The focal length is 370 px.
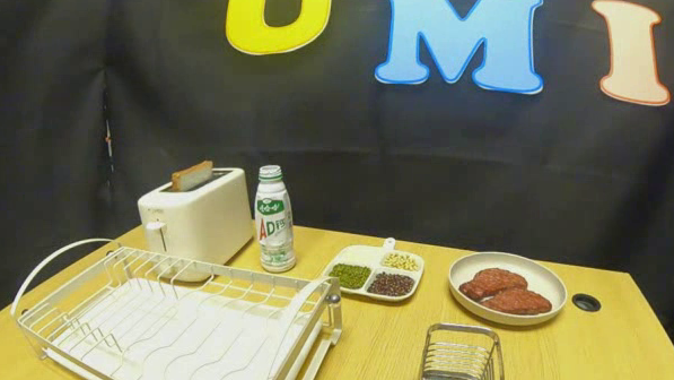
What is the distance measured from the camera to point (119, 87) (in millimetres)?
967

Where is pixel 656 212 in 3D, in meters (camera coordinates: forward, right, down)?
(0.599, 0.701, 0.012)

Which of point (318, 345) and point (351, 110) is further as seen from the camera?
point (351, 110)

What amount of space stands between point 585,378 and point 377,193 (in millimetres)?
599

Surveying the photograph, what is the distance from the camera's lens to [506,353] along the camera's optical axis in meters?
0.384

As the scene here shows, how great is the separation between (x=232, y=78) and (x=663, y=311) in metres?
1.278

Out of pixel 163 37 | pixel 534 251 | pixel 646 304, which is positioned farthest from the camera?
pixel 163 37

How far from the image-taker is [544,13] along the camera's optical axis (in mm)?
611

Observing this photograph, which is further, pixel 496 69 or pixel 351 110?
pixel 351 110

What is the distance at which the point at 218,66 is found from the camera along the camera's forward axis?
864 mm

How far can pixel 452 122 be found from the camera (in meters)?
0.736

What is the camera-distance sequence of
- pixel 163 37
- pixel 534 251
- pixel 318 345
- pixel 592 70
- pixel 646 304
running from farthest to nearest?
pixel 163 37
pixel 534 251
pixel 592 70
pixel 646 304
pixel 318 345

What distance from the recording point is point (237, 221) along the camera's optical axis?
687 millimetres

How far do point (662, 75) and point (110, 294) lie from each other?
1186 millimetres

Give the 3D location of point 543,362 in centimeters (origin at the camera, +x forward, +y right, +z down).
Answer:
(35.6, 25.4, 23.5)

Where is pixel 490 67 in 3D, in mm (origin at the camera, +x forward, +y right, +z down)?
(683, 299, -305)

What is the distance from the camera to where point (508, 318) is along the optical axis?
1.445 ft

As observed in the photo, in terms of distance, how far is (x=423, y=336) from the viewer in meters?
0.435

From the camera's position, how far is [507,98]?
0.687 meters

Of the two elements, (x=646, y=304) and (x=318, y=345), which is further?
(x=646, y=304)

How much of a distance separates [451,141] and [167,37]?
2.720ft

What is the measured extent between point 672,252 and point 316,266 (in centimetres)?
81.9

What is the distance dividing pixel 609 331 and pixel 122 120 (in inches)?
52.00
